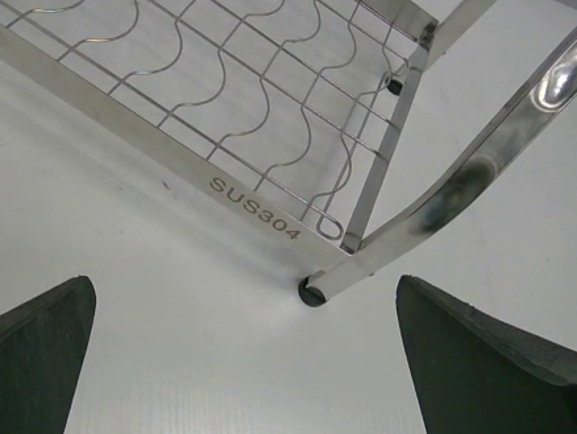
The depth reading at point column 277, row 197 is 40.2 cm.
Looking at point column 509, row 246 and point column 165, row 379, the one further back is point column 509, row 246.
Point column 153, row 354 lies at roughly 31.1 cm from the camera.
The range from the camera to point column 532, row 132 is 25.1 cm.
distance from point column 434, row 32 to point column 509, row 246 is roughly 20.8 cm
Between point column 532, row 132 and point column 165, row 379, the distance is 24.1 cm.
